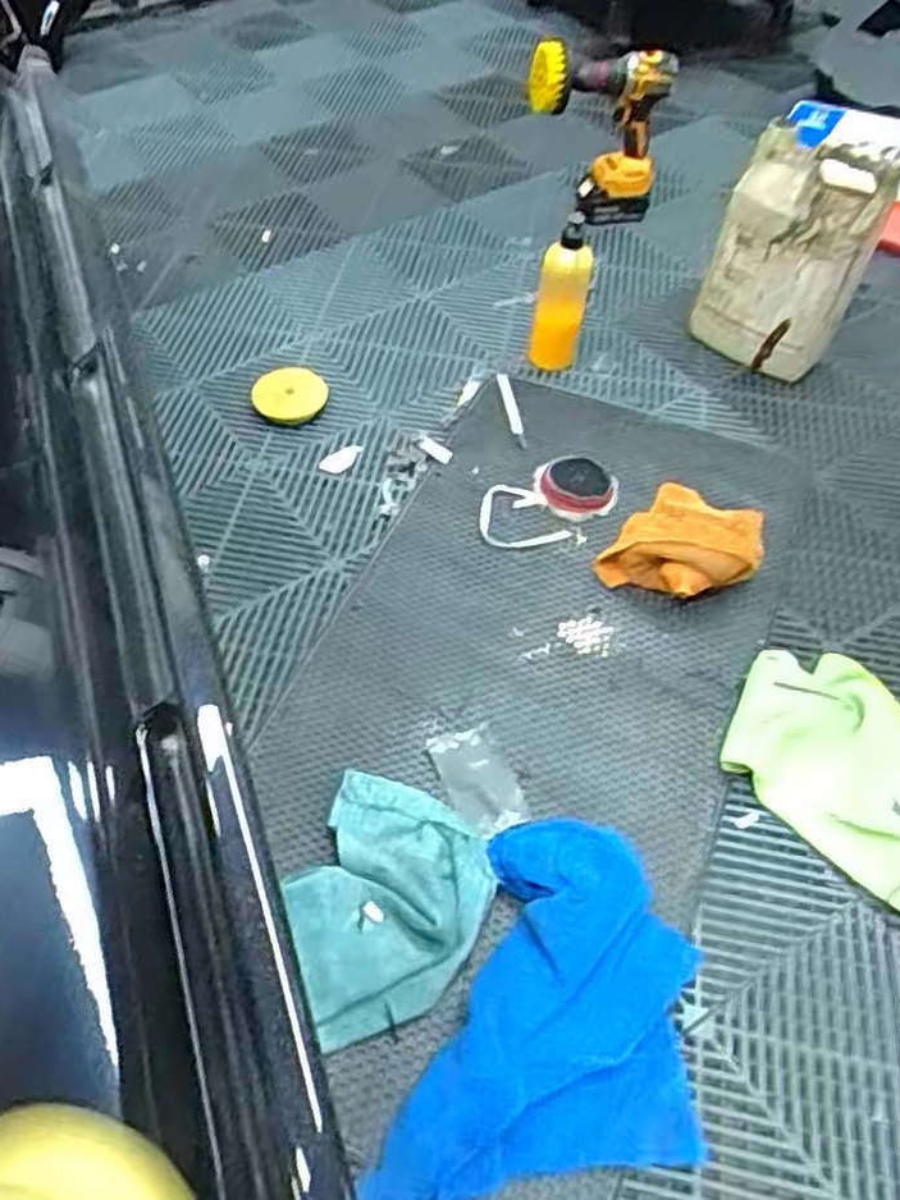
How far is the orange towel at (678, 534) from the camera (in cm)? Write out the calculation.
Edges: (593, 560), (762, 559)
Actual span ≈ 18.5 cm
Apparent span = √((762 − 593)² + (560 − 559)²) = 169 px
Focal length ≈ 910 px
Depth = focal length × actual span ÷ apparent span = 910 × 18.5 ÷ 169 = 99.6 cm
